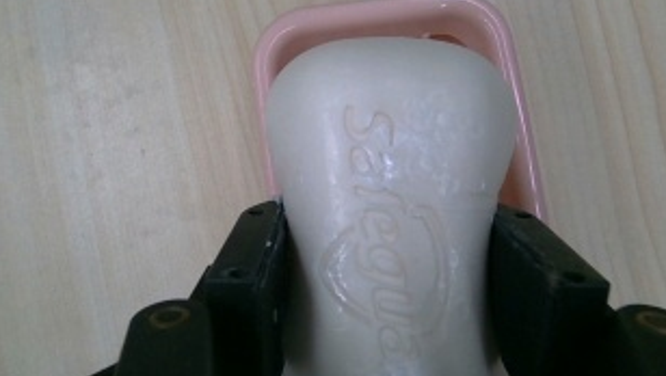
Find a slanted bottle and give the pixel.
Can't see any slanted bottle.
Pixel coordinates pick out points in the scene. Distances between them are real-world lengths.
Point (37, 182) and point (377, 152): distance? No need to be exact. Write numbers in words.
One hundred fifty-three millimetres.
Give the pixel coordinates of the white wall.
No white wall in view.
